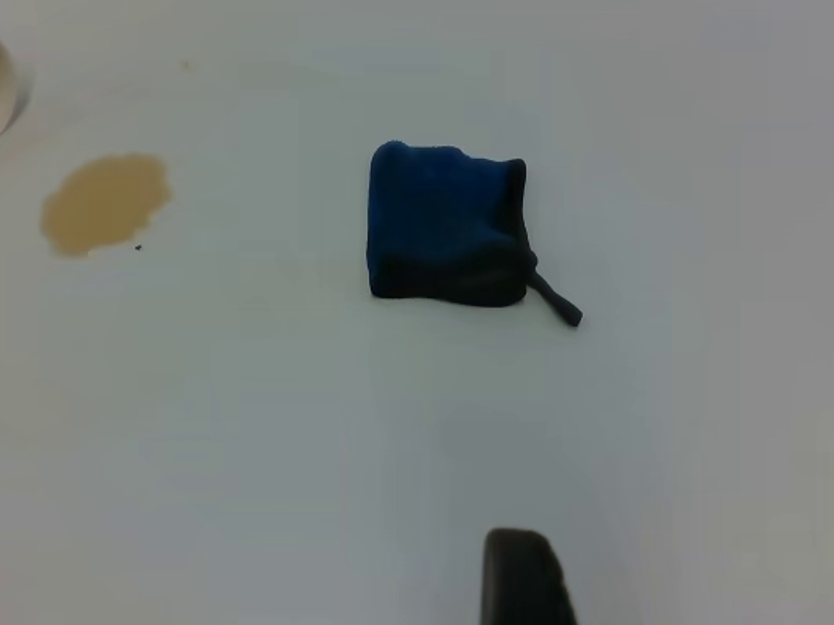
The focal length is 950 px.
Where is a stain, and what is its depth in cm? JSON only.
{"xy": [104, 204], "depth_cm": 62.5}
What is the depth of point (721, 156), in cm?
61.5
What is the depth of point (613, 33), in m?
0.682
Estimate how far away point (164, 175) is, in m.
0.636
